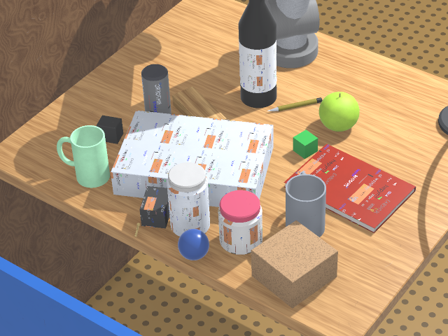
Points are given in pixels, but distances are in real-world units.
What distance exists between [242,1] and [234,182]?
1.900m

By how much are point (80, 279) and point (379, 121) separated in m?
0.943

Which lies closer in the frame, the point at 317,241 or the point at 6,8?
the point at 317,241

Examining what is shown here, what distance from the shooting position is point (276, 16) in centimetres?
246.4

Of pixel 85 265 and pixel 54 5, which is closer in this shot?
pixel 54 5

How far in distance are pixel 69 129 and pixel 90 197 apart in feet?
0.700

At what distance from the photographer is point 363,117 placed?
2.408 m

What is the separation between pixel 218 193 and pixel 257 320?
81.4 centimetres

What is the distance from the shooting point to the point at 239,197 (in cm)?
210.3

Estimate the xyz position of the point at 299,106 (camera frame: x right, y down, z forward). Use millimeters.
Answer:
(156, -128, 2435)

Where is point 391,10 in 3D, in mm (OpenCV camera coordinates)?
(560, -527, 3923)

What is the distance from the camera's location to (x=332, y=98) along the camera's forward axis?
2.342 metres

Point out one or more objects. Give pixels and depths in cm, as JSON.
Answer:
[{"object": "mug", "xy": [306, 202], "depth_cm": 208.5}, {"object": "can", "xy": [156, 89], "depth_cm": 232.6}]

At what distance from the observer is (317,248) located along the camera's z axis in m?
2.045

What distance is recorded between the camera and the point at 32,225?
8.787 feet

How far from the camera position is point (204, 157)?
7.358 feet

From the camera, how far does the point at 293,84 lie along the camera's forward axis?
249.8 cm

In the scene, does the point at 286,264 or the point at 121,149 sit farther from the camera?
the point at 121,149
